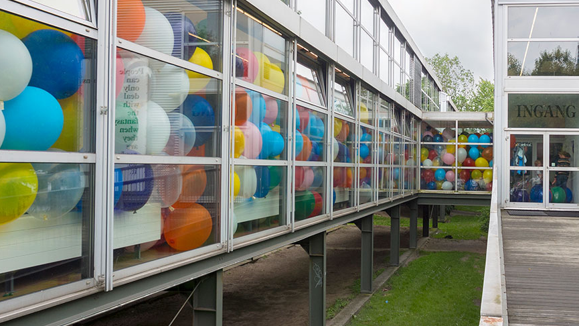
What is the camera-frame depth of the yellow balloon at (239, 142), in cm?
633.6
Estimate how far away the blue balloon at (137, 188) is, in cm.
449.6
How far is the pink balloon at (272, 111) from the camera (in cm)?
732.8
